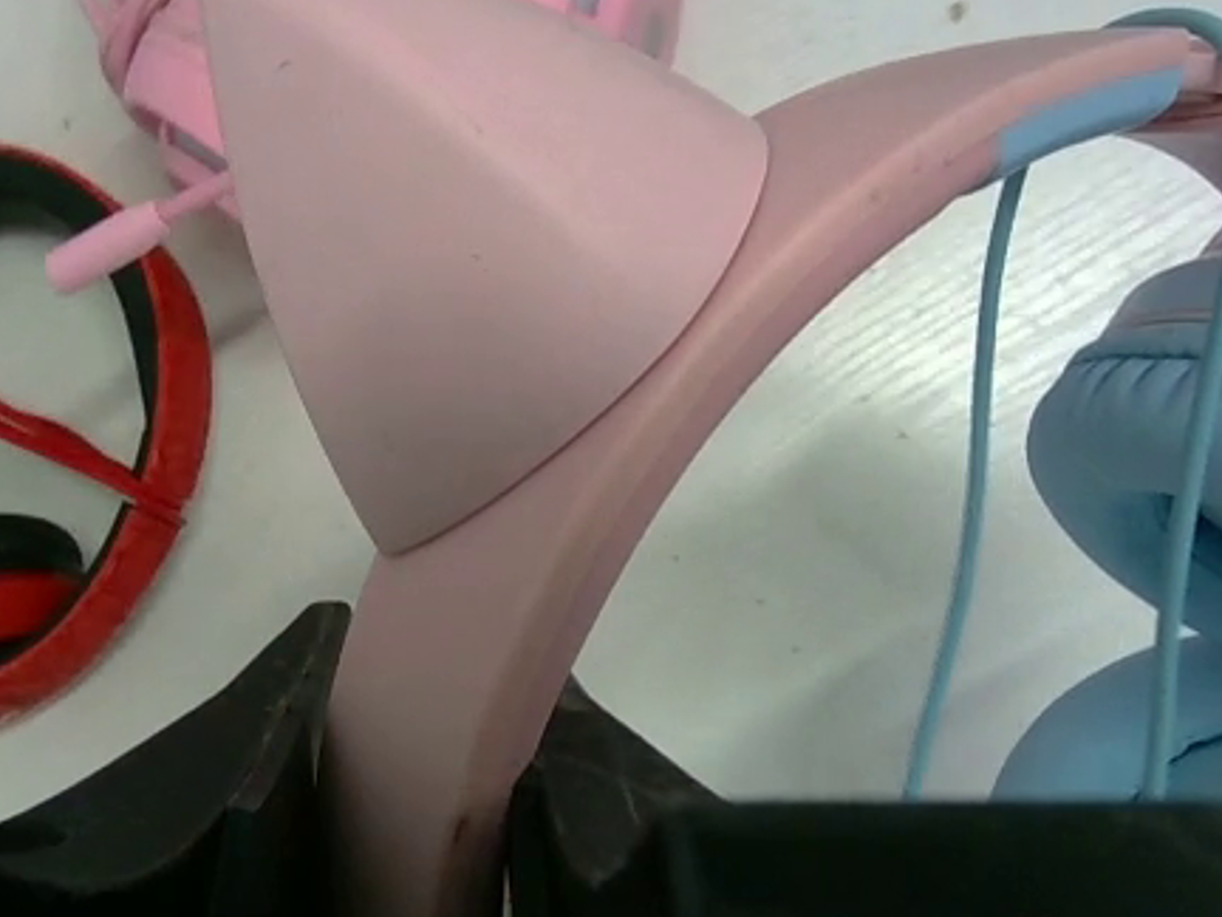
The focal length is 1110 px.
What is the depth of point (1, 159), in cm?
34.1
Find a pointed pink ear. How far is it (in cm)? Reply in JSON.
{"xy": [493, 205], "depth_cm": 8.7}
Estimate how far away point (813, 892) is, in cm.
3.2
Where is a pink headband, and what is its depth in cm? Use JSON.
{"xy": [575, 253], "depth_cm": 8.5}
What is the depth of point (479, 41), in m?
0.093
